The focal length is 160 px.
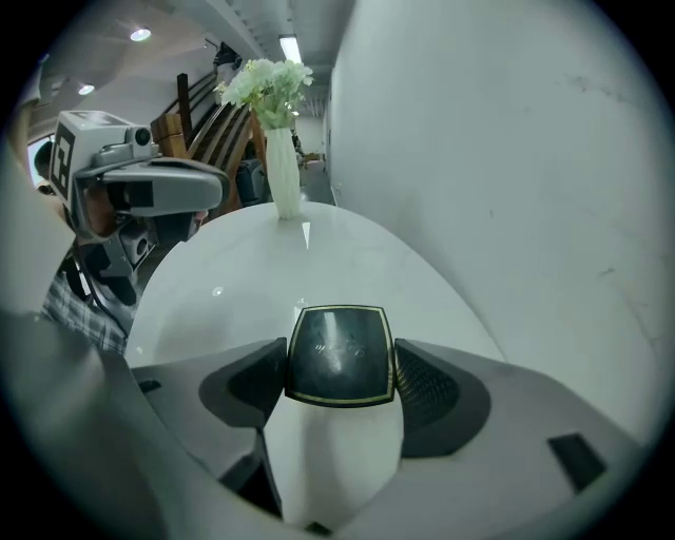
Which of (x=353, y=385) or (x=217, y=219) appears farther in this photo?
(x=217, y=219)

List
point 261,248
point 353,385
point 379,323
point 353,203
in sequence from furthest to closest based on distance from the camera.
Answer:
1. point 353,203
2. point 261,248
3. point 379,323
4. point 353,385

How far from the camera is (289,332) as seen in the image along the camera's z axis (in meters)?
0.189

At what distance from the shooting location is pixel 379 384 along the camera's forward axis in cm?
7.7

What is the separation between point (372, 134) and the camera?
22.97 inches

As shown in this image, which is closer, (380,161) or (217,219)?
(217,219)

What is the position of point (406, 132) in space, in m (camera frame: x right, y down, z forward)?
(0.183, -0.366, 0.338)

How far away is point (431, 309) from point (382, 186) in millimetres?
517

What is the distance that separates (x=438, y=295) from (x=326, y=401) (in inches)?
9.32

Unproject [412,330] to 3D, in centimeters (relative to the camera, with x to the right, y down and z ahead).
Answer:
(9.8, 8.5, 19.2)

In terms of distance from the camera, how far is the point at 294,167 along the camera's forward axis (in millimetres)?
325

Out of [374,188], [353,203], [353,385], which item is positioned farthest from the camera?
[353,203]

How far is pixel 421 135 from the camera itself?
0.937 feet

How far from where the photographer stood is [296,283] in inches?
9.83

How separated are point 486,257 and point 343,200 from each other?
159.4cm

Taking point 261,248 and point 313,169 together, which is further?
point 313,169

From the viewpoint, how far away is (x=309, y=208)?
0.458 metres

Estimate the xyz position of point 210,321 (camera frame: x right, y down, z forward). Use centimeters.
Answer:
(-19.0, 8.0, 19.1)

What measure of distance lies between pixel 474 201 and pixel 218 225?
604mm

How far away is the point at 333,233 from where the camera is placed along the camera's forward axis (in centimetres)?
35.7

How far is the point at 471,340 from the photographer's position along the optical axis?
17.5 cm

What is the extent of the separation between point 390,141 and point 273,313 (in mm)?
599

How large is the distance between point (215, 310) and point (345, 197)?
4.930ft
